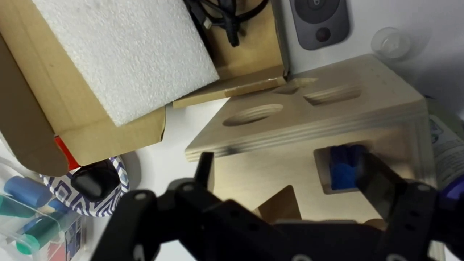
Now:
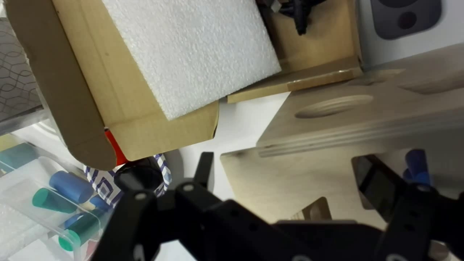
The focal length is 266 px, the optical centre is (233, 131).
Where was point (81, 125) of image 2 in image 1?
[29, 135]
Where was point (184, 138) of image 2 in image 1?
[134, 142]
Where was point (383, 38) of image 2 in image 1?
[305, 49]
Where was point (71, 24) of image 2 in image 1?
[12, 36]
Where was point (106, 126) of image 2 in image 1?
[55, 133]
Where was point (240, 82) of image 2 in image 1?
[183, 90]
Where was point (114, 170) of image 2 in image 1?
[71, 173]
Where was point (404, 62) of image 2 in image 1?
[321, 71]
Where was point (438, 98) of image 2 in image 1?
[321, 111]
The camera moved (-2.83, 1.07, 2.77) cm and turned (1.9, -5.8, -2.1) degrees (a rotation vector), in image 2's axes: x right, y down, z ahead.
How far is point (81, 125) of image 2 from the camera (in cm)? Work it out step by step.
Match in image 1: (29, 135)
Lens distortion: small
With the camera's turn undone = (29, 135) rotated by (-1.9, 5.8, 2.1) degrees = (69, 137)
Parallax in x = 69 - 81 = -12 px
Pixels from centre = 69 - 233 = -164 px
Depth = (focal length * move right - pixels from centre * move ahead) / parallax = (266 * (-2.83) - (-164) * 2.77) / (-12) = (-752.78 - (-454.28)) / (-12) = -298.5 / (-12) = 24.9 cm
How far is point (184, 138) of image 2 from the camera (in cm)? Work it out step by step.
Match in image 1: (134, 142)
Lens distortion: small
With the camera's turn undone = (134, 142) rotated by (-1.9, 5.8, 2.1) degrees = (163, 147)
Parallax in x = 163 - 184 = -21 px
Pixels from centre = 163 - 233 = -70 px
Depth = (focal length * move right - pixels from centre * move ahead) / parallax = (266 * (-2.83) - (-70) * 2.77) / (-21) = (-752.78 - (-193.9)) / (-21) = -558.88 / (-21) = 26.6 cm
